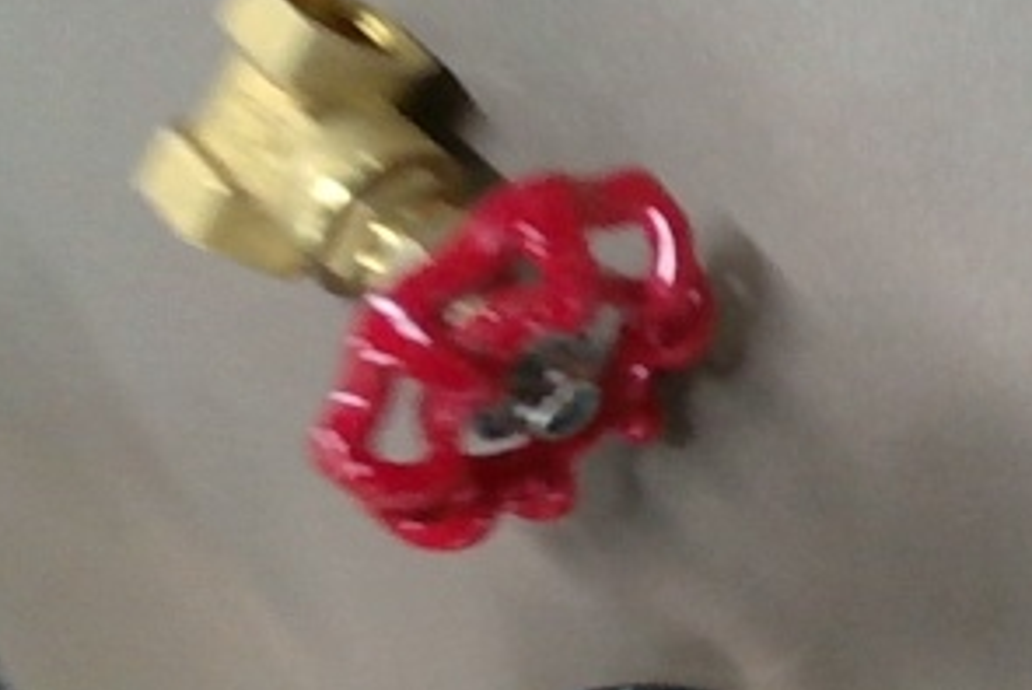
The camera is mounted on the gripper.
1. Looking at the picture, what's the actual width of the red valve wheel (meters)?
Close to 0.048 m.
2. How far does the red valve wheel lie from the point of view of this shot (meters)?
Somewhere near 0.145 m.
